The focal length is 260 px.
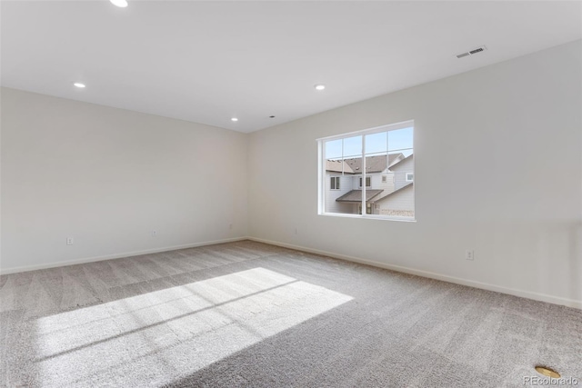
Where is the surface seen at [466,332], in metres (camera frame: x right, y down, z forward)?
(1.43, 1.12, 2.11)

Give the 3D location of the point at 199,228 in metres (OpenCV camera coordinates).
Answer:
(-1.98, 0.75, 5.63)

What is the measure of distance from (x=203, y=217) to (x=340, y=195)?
9.87ft

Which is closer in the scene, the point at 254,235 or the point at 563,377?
the point at 563,377

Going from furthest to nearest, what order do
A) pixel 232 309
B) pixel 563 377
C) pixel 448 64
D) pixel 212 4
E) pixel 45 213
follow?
pixel 45 213 → pixel 448 64 → pixel 232 309 → pixel 212 4 → pixel 563 377

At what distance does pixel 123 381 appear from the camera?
1.57m

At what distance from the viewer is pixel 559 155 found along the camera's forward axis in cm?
263

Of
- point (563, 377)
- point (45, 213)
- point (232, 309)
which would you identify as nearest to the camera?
point (563, 377)

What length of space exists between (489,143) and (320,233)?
287 centimetres

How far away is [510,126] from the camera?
9.50 ft

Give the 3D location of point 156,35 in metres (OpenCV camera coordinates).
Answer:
(-1.28, -1.51, 2.48)

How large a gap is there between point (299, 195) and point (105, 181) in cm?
346

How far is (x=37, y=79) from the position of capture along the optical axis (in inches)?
134

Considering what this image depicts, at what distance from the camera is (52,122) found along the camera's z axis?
3.99 metres

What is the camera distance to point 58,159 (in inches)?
159

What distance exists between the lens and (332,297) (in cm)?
285

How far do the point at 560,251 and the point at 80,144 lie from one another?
255 inches

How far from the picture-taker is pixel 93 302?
272 cm

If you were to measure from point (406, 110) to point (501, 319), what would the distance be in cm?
272

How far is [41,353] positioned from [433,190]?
4170 millimetres

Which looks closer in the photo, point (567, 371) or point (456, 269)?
point (567, 371)

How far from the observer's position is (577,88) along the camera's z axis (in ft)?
8.34

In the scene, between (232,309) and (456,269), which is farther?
(456,269)
